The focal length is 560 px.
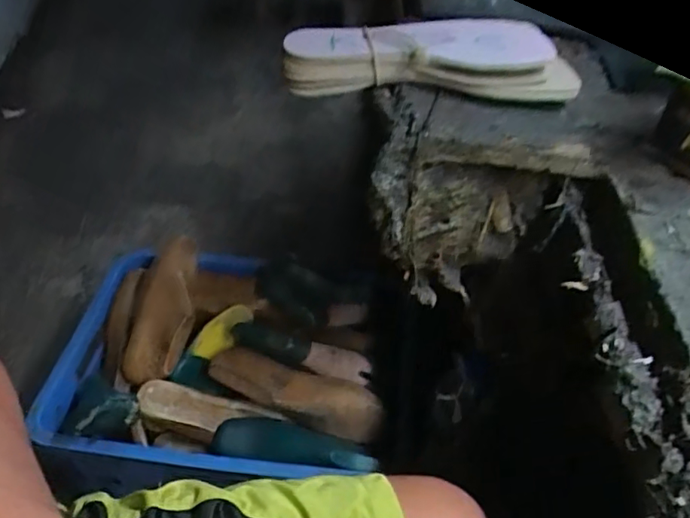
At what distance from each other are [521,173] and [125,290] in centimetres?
67.7

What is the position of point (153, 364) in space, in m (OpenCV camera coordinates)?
(-0.278, 0.153, 0.814)

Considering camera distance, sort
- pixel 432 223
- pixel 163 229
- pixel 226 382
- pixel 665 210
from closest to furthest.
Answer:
1. pixel 665 210
2. pixel 432 223
3. pixel 226 382
4. pixel 163 229

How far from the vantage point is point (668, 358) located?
0.340m

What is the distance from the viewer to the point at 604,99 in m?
0.507

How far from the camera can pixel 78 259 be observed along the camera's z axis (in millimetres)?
1269

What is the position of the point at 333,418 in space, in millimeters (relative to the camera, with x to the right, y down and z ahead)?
(-16, 218, 763)

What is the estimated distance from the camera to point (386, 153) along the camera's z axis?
0.448 metres

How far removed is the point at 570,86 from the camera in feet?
1.581

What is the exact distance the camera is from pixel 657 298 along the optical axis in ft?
1.170

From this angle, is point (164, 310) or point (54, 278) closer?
point (164, 310)

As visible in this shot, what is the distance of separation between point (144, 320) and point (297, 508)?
512mm

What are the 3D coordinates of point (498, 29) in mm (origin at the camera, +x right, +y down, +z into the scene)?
(131, -196, 478)

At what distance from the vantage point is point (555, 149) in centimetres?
44.6

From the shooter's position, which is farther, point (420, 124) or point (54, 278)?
point (54, 278)

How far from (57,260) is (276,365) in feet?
2.498

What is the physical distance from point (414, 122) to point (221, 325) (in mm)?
530

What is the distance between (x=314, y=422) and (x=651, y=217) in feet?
1.697

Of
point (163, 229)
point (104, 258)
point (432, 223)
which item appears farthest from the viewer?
point (163, 229)

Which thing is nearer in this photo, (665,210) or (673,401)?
(673,401)

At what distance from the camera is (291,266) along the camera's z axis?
95.3cm

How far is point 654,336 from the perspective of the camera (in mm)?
353

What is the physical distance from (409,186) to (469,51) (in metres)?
0.126
